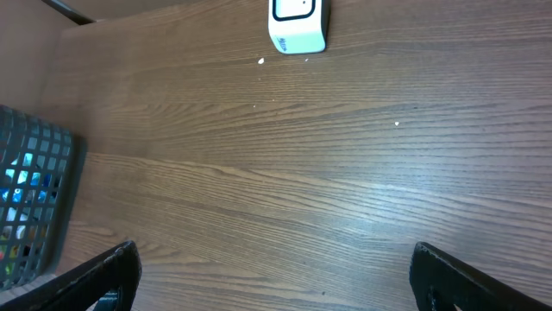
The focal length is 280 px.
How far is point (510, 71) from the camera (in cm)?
35.7
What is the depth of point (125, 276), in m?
0.086
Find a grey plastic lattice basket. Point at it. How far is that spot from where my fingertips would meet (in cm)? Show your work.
Where the fingertips would meet: at (272, 257), depth ≈ 9.5 cm
Grey plastic lattice basket: at (40, 149), depth ≈ 59.2 cm
Forward = object depth - fingertip depth = 59.2 - 9.5 = 49.7 cm
Right of the fingertips ≈ -49.7 cm
Down from the fingertips ≈ -4.4 cm
Total distance = √(forward² + right² + down²) = √(49.7² + (-49.7)² + (-4.4)²) = 70.4 cm
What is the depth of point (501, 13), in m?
0.375
